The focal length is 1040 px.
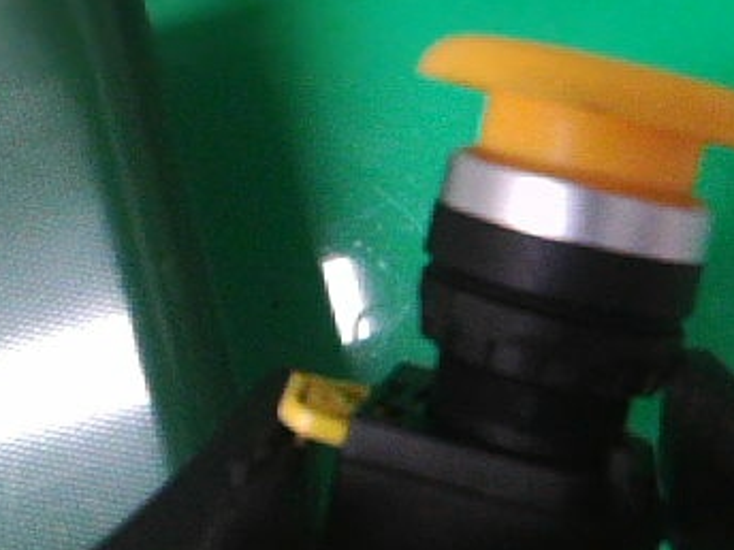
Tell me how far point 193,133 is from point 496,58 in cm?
13.7

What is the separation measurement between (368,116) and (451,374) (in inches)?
5.13

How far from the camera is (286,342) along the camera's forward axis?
22.8 centimetres

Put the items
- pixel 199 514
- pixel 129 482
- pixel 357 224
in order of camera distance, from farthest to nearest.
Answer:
1. pixel 357 224
2. pixel 129 482
3. pixel 199 514

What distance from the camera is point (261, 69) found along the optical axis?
0.759 feet

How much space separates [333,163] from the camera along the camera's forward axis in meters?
0.229

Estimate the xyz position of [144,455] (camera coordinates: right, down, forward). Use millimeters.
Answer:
(-34, 27, 171)

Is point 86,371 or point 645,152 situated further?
point 86,371

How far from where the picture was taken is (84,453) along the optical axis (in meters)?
0.171

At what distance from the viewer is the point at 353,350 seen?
227 millimetres

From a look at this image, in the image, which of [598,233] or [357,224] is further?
[357,224]

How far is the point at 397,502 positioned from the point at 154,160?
0.325ft

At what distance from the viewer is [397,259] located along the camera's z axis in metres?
0.227

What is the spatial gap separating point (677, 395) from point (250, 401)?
0.145 ft

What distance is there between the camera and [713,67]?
0.221 m

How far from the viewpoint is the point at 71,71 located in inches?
6.87

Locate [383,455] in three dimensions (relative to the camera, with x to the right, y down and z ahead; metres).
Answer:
(0.002, 0.017, 0.101)

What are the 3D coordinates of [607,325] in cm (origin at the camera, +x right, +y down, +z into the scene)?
(2.3, 0.5, 10.1)

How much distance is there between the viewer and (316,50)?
0.756 ft

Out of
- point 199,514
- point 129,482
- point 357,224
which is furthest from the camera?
point 357,224

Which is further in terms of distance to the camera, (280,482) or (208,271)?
(208,271)

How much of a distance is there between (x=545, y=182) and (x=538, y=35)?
13.5cm

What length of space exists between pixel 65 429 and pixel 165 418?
0.015 metres
